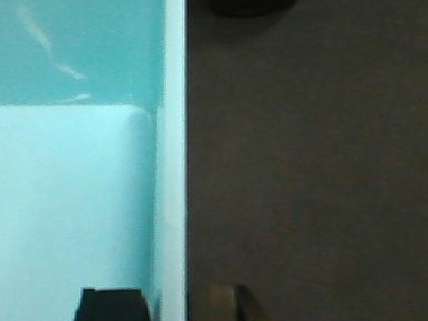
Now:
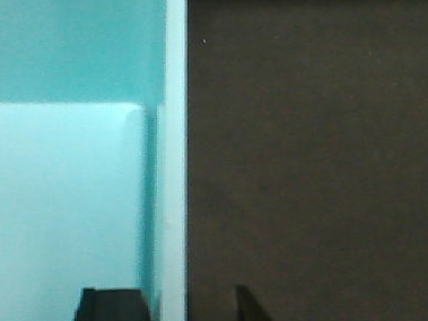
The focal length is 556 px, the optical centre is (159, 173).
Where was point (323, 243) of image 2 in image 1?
[348, 246]
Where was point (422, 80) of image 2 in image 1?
out of view
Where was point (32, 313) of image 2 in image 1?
[59, 296]
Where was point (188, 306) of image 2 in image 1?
on the gripper
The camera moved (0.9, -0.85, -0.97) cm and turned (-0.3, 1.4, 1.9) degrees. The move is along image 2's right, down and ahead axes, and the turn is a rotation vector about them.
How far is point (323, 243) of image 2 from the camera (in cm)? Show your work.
Same point in image 1: (348, 246)
Lens distortion: small
With the camera's turn undone = (348, 246) rotated by (0.3, -1.4, -1.9) degrees = (335, 236)
Shift in x = 335 - 323 = 12 px
Pixels from centre = 335 - 159 = 176 px
Depth = (focal length × move right - pixels from centre × move ahead) / shift = (556 × 0.9 - 176 × (-0.97)) / 12 = (500.4 - (-170.72)) / 12 = 671.12 / 12 = 55.9 cm
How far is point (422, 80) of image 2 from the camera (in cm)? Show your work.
Same point in image 1: out of view, so can't triangulate
Estimated depth ≈ 70.4 cm
